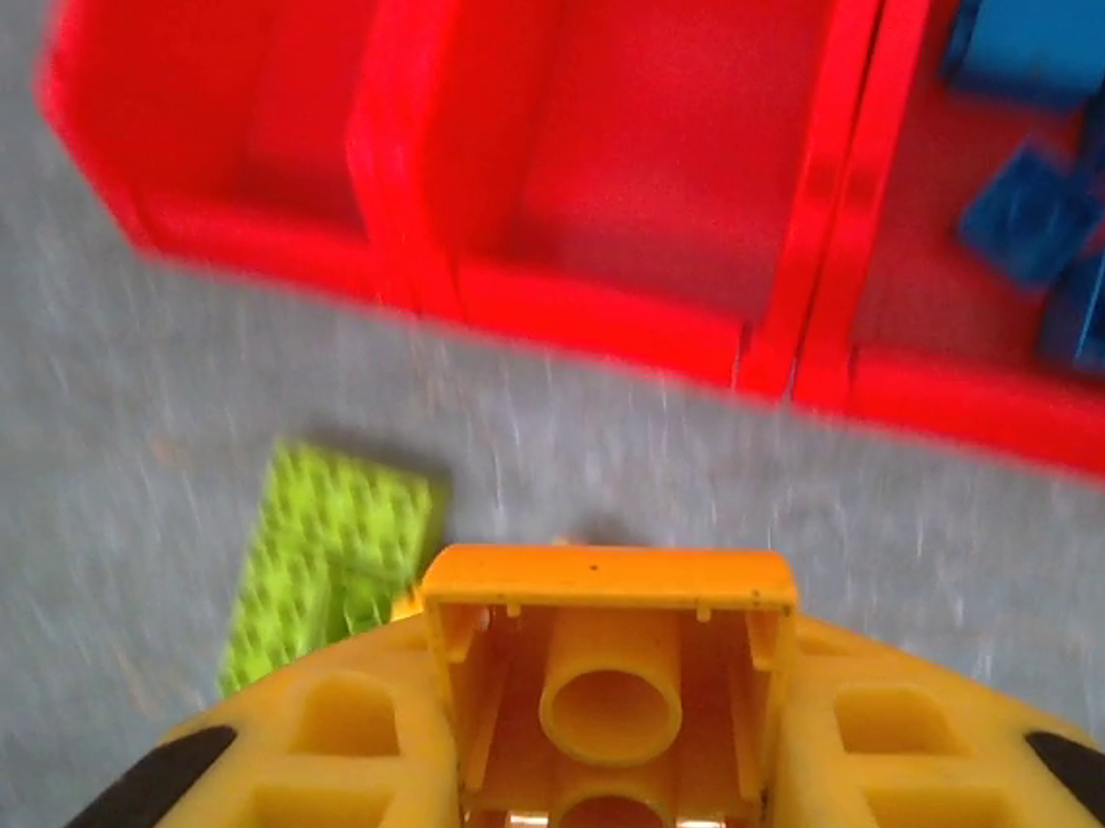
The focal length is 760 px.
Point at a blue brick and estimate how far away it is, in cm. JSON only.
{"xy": [1038, 213], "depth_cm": 22.3}
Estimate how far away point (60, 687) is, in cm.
31.2
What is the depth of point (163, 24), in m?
0.258
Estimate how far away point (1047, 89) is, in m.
0.225
